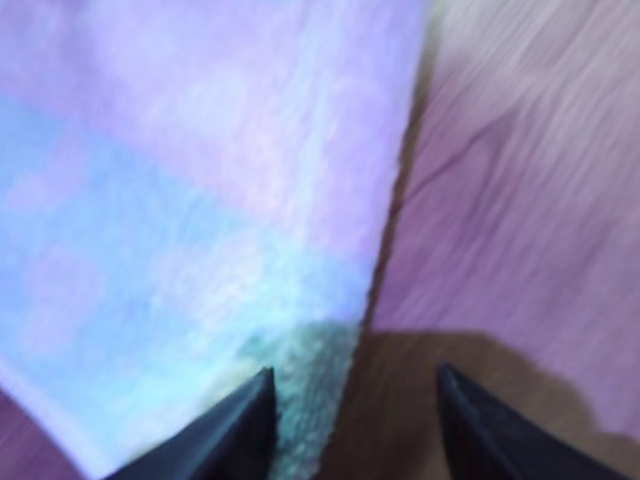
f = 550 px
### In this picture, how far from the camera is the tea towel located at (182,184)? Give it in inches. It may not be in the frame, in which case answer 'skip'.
around 7.2 inches

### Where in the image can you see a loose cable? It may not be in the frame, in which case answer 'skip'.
skip

